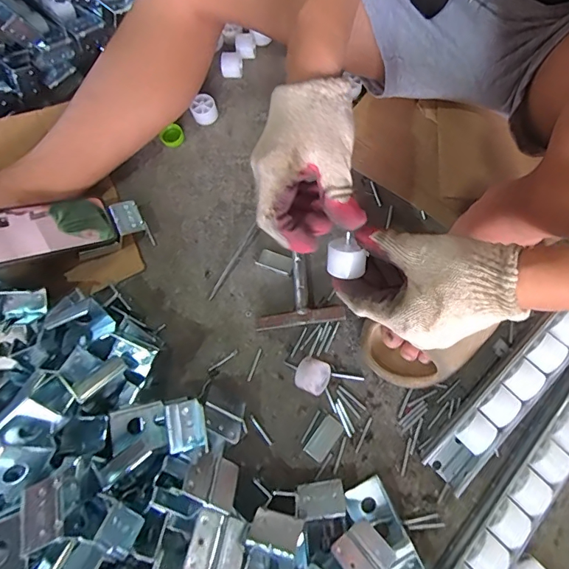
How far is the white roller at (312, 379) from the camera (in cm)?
47.0
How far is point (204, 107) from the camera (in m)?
0.57
